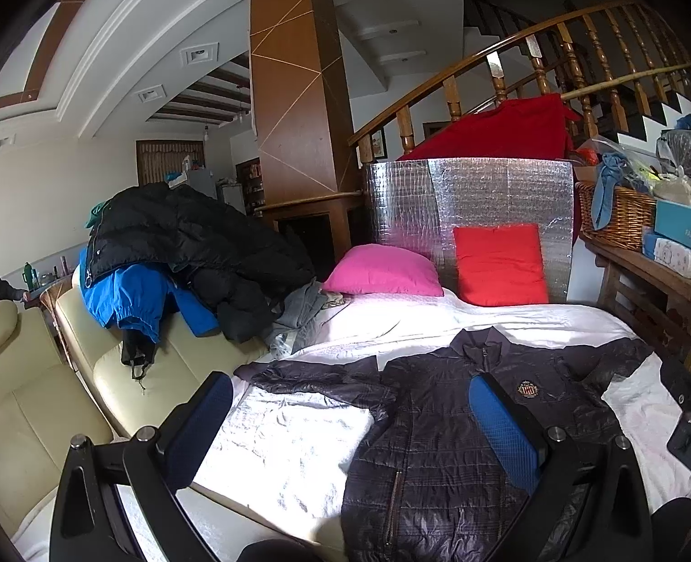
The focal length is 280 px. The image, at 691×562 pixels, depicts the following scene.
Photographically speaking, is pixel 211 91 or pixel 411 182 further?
pixel 211 91

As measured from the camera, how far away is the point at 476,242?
1140 millimetres

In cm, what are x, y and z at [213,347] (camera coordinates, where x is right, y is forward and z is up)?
(-36.1, 68.6, -17.9)

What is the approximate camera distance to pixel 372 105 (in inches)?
163.37

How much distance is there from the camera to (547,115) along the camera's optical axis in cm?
86.6

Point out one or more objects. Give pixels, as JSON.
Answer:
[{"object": "cream sofa", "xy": [41, 417]}]

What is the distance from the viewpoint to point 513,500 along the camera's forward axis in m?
0.26

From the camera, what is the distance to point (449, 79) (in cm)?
104.1

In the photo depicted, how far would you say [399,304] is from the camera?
91.4 centimetres

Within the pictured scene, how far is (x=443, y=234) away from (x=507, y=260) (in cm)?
33.1

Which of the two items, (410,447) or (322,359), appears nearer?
(410,447)

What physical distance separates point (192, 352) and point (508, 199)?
4.429ft

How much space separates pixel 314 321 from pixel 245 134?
517.4 centimetres

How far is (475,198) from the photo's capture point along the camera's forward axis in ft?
3.75

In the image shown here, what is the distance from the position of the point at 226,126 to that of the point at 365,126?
477.7 centimetres

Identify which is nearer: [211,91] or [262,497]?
[262,497]

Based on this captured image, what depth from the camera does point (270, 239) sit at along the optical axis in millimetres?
913

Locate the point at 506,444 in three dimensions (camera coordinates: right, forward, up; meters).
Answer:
(0.058, 0.076, -0.058)
